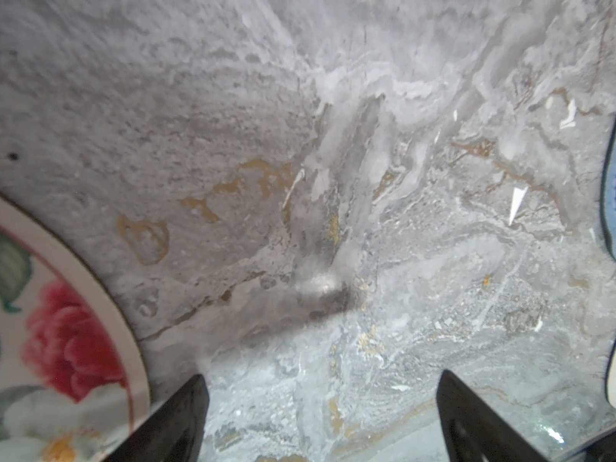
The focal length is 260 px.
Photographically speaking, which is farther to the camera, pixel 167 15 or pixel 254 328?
pixel 254 328

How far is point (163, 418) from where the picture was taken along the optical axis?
74 mm

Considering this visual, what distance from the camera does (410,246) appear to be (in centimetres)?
11.4

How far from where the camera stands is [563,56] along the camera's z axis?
0.113 m

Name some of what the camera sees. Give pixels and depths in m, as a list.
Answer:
- rose coaster (19, 340): 0.081 m

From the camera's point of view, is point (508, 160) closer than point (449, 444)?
No

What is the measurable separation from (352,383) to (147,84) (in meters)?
0.136

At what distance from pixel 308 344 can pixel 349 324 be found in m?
0.020

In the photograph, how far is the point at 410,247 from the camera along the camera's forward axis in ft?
0.375

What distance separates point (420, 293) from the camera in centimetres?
12.3

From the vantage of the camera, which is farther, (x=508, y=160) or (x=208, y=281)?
(x=508, y=160)

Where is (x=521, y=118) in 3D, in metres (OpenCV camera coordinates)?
(0.100, -0.049, 0.115)

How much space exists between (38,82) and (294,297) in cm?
9.2

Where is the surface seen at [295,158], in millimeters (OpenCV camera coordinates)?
(-4, -23, 91)

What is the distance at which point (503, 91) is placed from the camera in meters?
0.108

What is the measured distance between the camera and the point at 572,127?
0.414ft

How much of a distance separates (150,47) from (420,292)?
0.132 meters

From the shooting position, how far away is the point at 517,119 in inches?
4.50
